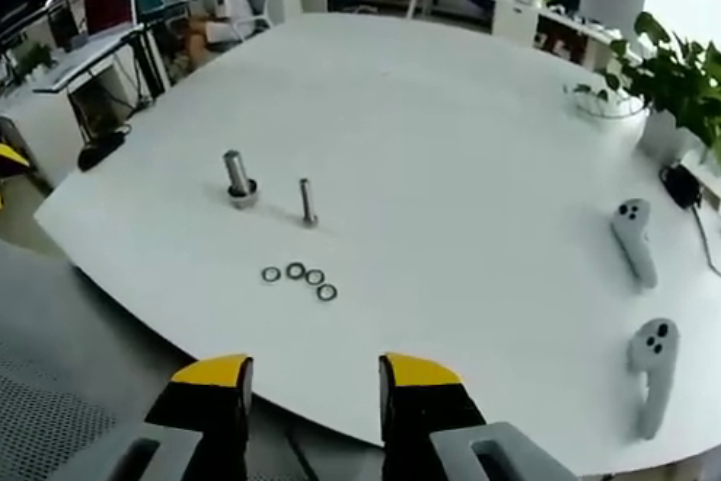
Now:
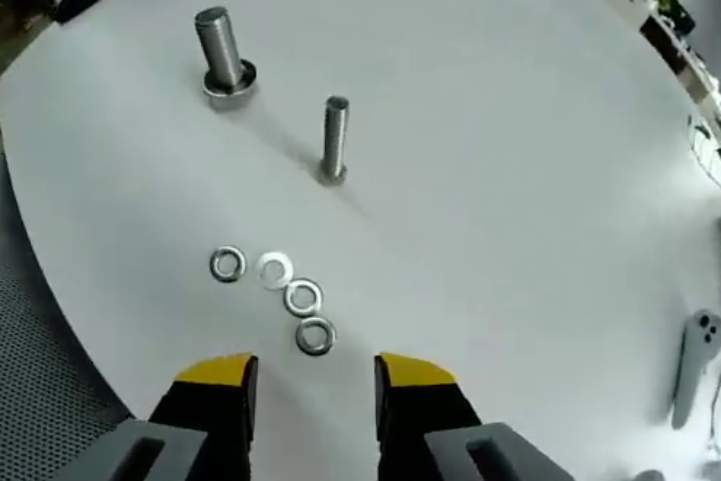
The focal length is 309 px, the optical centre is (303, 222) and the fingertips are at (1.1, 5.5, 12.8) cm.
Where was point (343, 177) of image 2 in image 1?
[316, 221]
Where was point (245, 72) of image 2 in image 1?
[250, 185]
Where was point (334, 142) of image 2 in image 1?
[308, 203]
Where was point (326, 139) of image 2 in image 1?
[305, 203]
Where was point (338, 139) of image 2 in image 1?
[309, 201]
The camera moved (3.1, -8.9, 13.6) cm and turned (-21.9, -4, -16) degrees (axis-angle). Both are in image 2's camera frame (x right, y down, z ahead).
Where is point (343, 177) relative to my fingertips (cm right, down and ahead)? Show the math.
Same point in image 1: (316, 221)
Lens distortion: small
Without the rotation = (316, 221) rotated by (21.9, 4, 16) degrees = (357, 105)
Disparity in y = 105 - 177 = -72 px
Pixels from centre = 105 - 222 = -117 px
Depth = (focal length × move down - pixels from centre × move ahead) / disparity = (309 × (-8.9) - (-117) × 13.6) / (-72) = (-2750.1 - (-1591.2)) / (-72) = -1158.9 / (-72) = 16.1 cm
Right of the camera = (x - centre x) × depth / focal length = (343 - 303) × 16.1 / 309 = 2.1 cm
Down from the camera = (y - centre y) × depth / focal length = (177 - 222) × 16.1 / 309 = -2.3 cm
Offset = (right, down, depth) - fingertips = (2.1, -2.3, 16.1) - (1.1, 5.5, 12.8) = (1.0, -7.8, 3.3) cm
Between the fingers? no
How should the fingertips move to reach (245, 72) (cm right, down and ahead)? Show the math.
Same point in image 1: (250, 185)
Lens distortion: too large to triangulate
Estimated depth ≈ 18.0 cm
Right of the camera ≈ -3.8 cm
Down from the camera ≈ -9.7 cm
Offset = (right, down, depth) - fingertips = (-3.8, -9.7, 18.0) - (1.1, 5.5, 12.8) = (-4.9, -15.2, 5.2) cm
Between the fingers? no
